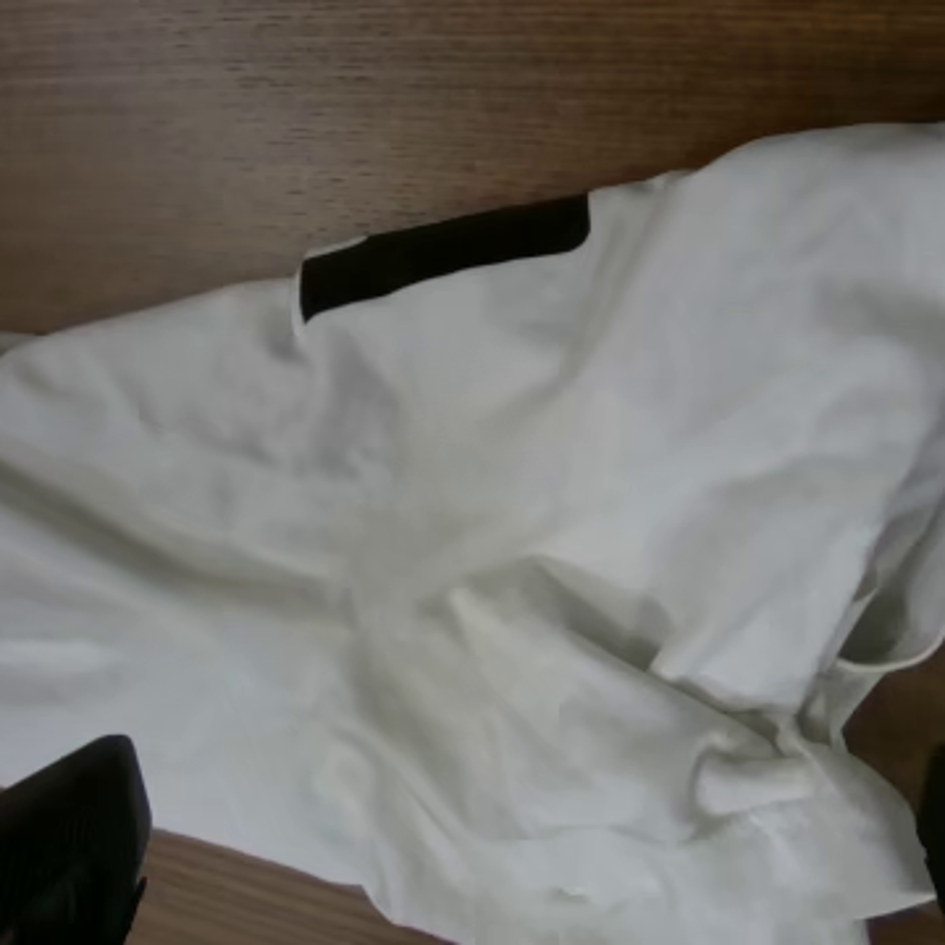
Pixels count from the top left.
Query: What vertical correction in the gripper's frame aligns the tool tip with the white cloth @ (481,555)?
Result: Down: 57 mm.
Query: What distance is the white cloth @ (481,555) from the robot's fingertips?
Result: 159 mm.
